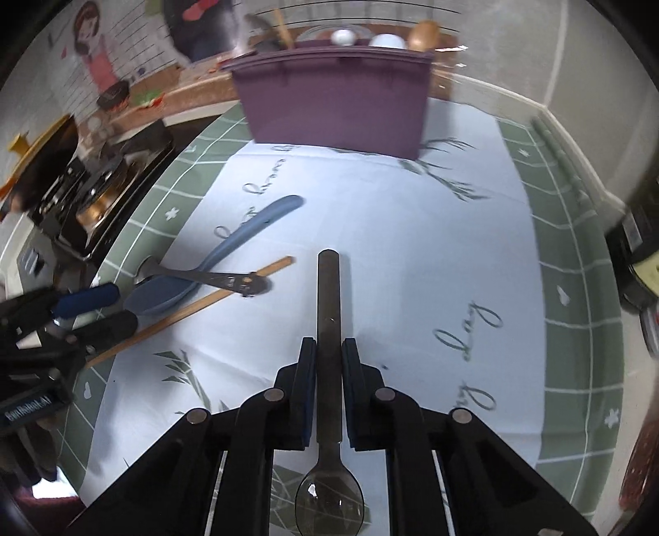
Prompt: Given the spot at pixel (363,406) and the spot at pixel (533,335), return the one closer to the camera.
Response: the spot at pixel (363,406)

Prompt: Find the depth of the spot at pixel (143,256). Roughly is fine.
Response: 18 centimetres

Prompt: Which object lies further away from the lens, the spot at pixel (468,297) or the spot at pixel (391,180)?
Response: the spot at pixel (391,180)

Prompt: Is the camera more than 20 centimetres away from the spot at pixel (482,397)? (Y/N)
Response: N

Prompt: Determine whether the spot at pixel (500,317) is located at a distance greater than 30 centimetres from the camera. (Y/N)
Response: N

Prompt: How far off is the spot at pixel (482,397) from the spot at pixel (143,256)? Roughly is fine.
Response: 28 centimetres

